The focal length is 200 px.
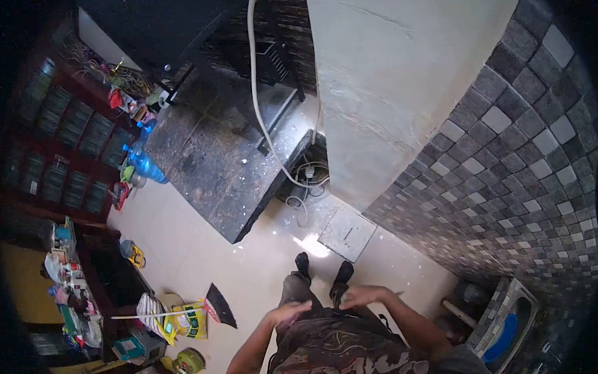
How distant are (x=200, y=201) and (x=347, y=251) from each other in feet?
3.328

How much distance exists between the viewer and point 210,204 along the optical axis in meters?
0.672

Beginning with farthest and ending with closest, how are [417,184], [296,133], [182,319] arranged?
[182,319]
[296,133]
[417,184]

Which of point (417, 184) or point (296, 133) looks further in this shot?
point (296, 133)

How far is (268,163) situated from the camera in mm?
660

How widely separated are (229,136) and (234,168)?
13.9cm

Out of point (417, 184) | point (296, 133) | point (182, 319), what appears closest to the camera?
point (417, 184)

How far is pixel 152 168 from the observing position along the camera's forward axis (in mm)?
1469

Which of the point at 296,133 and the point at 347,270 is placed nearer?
the point at 296,133

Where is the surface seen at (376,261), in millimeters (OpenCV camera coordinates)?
(524, 501, 1232)

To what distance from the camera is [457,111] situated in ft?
0.696

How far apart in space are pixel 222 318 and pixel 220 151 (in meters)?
1.288

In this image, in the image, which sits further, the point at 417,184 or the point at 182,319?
the point at 182,319

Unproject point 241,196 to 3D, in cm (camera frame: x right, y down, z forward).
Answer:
(-19.0, 3.0, 65.4)

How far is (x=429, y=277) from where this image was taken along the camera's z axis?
3.553 ft

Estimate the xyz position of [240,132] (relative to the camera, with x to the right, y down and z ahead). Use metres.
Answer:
(-0.214, -0.200, 0.705)

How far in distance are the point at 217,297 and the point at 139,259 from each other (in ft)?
3.573

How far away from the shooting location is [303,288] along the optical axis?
762 mm

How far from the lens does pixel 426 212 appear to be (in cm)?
58.1

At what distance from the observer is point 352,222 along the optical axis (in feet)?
4.514

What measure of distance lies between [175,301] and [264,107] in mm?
1580

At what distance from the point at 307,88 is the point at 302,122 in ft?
0.445

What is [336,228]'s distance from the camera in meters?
1.376
